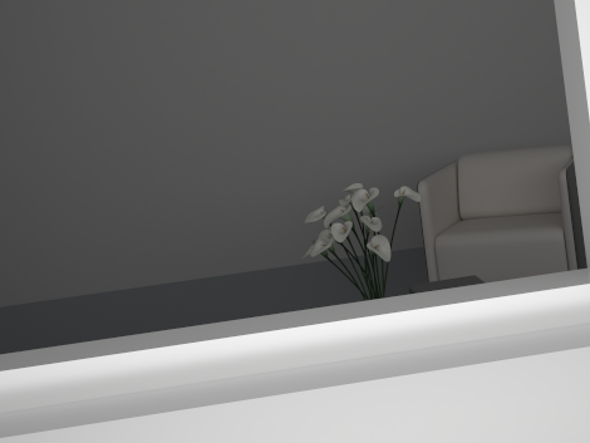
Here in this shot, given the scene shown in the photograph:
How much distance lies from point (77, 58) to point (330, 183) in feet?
6.09

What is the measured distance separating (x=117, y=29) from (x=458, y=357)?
5905 mm

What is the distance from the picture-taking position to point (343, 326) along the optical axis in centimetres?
172

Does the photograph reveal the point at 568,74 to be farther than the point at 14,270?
No

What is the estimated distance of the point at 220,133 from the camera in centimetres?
734

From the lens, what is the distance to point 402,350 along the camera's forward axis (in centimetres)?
173

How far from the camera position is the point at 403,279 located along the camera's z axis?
258 inches

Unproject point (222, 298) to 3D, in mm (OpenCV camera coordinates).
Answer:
(-422, 439, 6734)

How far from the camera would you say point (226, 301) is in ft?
21.7

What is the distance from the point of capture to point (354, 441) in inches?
81.7

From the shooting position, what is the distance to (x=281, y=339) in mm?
1720

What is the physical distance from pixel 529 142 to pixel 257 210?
1.89m

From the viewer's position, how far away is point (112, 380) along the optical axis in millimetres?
1715

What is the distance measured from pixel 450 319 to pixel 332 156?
18.7ft

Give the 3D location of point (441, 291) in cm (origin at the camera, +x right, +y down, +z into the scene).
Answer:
(24, 11, 182)

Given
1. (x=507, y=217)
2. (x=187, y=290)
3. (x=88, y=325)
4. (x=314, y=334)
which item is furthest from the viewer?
(x=187, y=290)

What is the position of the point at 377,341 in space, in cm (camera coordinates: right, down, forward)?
(13, 18, 173)

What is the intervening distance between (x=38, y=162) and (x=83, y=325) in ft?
4.38

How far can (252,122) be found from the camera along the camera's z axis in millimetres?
7337

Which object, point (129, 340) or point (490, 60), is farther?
point (490, 60)

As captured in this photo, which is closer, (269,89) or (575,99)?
(575,99)

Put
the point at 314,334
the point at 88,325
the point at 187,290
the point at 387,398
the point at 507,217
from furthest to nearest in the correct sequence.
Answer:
the point at 187,290
the point at 88,325
the point at 507,217
the point at 387,398
the point at 314,334

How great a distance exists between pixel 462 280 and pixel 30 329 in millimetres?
2872
